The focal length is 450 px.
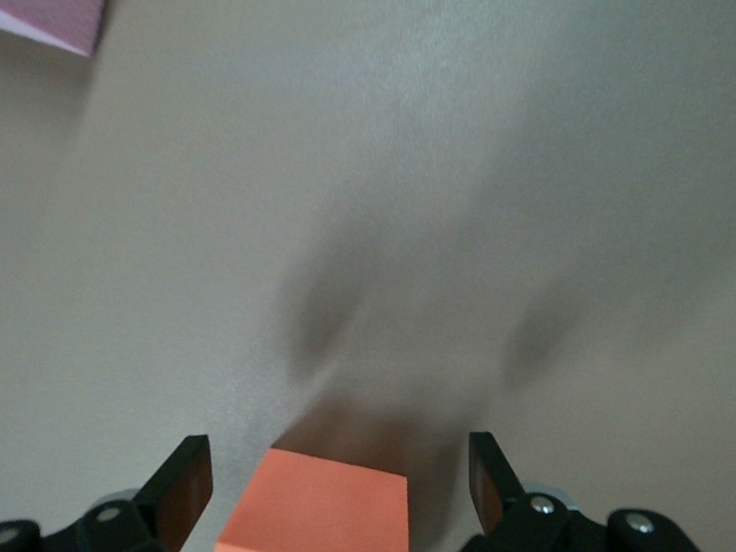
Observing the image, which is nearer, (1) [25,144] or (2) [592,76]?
(2) [592,76]

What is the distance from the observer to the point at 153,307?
7.48 inches

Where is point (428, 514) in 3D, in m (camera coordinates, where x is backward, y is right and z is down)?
(-0.193, 0.025, 0.103)

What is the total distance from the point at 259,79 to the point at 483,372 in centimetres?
14.6

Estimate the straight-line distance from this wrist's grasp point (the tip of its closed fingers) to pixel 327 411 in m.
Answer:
0.028

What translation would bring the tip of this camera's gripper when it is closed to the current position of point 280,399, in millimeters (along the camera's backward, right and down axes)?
(-28, -28, -7)

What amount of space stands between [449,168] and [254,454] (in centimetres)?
14.8

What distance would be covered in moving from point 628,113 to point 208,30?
162 millimetres

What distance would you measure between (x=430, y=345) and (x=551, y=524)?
0.295ft

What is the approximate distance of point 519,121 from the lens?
0.166 meters

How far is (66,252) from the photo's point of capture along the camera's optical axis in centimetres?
19.0

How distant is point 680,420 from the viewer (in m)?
0.177

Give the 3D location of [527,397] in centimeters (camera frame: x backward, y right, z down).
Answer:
(-18.2, 6.4, 4.9)

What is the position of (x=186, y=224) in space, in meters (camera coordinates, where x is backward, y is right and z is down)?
(-0.183, -0.076, -0.022)

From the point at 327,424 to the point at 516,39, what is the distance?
0.557ft

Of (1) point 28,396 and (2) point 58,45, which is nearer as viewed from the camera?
(2) point 58,45

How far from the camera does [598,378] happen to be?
178 mm

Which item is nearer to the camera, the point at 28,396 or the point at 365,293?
the point at 365,293

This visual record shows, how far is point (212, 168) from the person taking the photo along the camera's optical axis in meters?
0.179

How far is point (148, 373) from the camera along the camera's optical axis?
195 millimetres

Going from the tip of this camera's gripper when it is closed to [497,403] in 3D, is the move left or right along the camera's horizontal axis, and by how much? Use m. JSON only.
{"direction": "right", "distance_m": 0.063}

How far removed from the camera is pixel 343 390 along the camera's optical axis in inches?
7.41

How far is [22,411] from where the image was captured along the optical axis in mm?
203

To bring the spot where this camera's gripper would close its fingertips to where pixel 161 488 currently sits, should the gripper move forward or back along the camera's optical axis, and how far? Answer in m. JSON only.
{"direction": "back", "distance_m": 0.048}

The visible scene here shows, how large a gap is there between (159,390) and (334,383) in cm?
7.9
